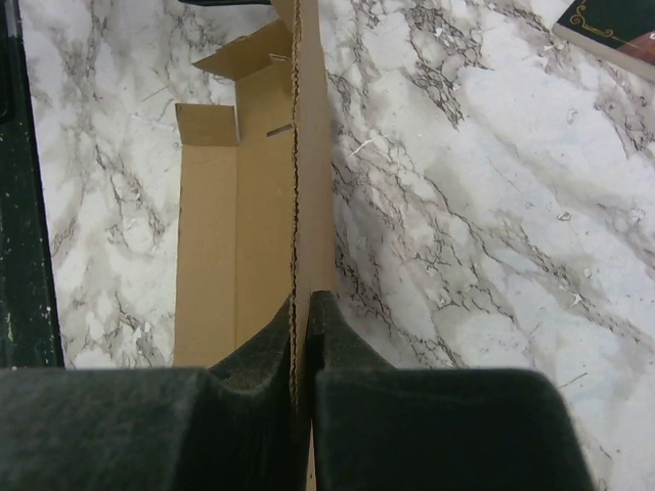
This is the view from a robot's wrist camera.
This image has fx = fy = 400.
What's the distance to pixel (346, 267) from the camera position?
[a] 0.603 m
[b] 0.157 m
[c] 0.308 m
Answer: c
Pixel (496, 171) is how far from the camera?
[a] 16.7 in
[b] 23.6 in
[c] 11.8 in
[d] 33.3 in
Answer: c
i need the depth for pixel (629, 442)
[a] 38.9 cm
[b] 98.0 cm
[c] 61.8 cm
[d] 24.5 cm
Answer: d
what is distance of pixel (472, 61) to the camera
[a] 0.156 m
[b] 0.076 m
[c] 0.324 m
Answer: c
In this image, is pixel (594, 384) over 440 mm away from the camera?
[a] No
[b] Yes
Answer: a
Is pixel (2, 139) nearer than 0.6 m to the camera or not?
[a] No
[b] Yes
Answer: b
